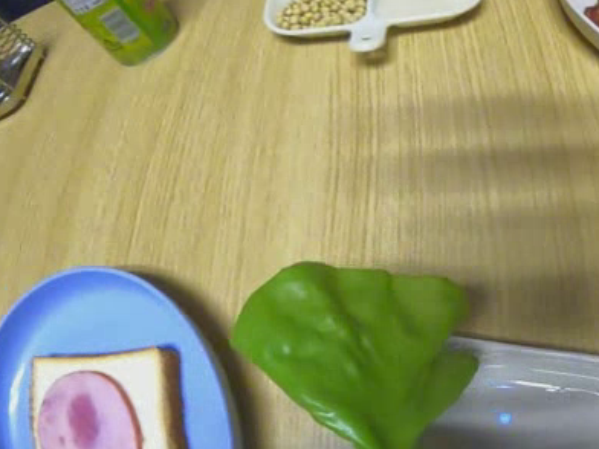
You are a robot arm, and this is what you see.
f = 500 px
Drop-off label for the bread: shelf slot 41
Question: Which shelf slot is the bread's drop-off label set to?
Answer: The bread's drop-off label is set to shelf slot 41.

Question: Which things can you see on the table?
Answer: A blue plate, bread with a pink slice, a green leaf, a green can, a white divided dish with beans, and a pale tray.

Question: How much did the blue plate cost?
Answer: I can't tell the plate's price from a photo.

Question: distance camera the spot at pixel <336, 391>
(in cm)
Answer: about 13.8 centimeters

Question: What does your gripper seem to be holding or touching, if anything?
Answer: Nothing that I can clearly see.

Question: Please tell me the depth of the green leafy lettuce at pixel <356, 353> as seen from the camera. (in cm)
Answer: about 14.6 centimeters

